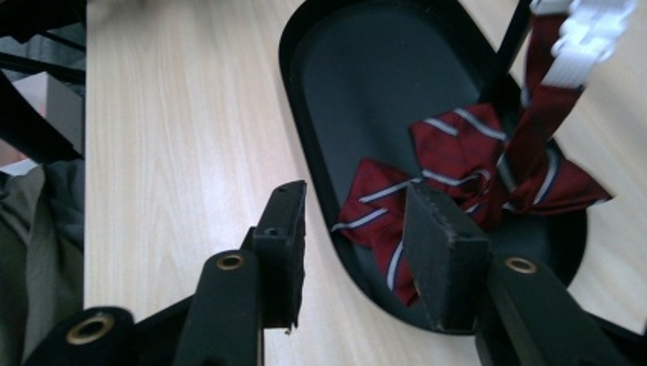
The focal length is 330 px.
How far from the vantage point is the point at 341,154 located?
0.856 ft

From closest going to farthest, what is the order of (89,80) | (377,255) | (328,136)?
(377,255) → (328,136) → (89,80)

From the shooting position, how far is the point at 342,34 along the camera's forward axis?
30.6 cm

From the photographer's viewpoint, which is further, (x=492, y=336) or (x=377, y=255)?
(x=377, y=255)

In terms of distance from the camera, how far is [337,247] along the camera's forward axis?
0.759ft

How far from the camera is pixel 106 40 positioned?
0.36 meters

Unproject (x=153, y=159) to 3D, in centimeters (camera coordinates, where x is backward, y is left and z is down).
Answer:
(-29.1, 15.0, -2.1)

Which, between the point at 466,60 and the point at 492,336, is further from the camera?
the point at 466,60

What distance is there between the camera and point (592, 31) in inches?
3.98

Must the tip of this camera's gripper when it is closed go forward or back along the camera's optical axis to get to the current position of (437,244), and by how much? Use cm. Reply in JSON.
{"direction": "back", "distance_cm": 3.6}

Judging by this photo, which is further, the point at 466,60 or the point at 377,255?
the point at 466,60

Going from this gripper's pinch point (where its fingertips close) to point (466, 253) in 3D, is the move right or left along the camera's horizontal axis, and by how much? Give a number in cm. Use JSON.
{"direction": "right", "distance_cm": 2.1}

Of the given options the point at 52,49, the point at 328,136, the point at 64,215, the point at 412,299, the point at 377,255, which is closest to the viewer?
the point at 412,299

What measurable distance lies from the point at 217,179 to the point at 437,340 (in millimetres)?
200

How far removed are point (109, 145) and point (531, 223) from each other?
35.3 centimetres

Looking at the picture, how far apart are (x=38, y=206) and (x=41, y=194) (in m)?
0.02

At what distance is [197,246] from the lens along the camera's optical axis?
0.25 m

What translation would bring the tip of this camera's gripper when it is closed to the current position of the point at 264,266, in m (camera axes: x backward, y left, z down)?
(0.040, 0.022, 0.012)

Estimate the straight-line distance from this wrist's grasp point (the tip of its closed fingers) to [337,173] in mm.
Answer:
144

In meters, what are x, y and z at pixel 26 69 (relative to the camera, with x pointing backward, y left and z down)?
(-1.088, 0.978, -0.375)

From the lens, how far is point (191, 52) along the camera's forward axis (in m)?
0.33

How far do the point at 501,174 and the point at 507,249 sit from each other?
0.10 m

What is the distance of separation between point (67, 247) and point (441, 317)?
1.324 ft

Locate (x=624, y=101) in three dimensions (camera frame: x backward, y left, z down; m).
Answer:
(-0.243, -0.222, -0.060)

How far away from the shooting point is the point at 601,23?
3.92 inches

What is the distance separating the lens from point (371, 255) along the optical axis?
0.23 meters

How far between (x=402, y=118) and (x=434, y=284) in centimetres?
20.3
